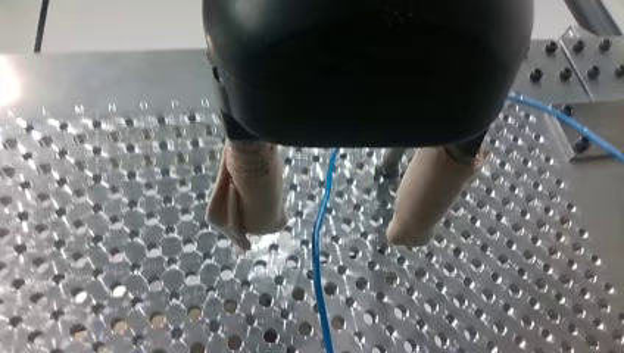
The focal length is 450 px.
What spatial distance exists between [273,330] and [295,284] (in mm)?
29

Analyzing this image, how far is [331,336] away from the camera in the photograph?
25.9 cm

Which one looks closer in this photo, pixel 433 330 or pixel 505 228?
pixel 433 330

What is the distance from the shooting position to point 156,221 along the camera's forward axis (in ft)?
0.899

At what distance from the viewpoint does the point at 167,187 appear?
0.283 meters

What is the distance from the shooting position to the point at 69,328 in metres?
0.238

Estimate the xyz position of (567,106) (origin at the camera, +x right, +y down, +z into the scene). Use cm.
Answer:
(20.3, -6.8, 36.5)

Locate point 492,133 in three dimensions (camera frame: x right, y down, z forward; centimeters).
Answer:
(13.6, -4.5, 34.8)

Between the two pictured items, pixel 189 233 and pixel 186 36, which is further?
pixel 186 36

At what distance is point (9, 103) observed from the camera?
0.290 meters

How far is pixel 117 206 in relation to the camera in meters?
0.272

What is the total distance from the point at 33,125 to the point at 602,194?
0.403 meters

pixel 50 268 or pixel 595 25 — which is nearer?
pixel 50 268

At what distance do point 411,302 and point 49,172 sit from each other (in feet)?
0.775

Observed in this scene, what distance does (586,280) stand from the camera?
0.997 ft

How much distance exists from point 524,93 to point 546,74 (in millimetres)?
36

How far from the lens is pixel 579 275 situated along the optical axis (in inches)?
11.98
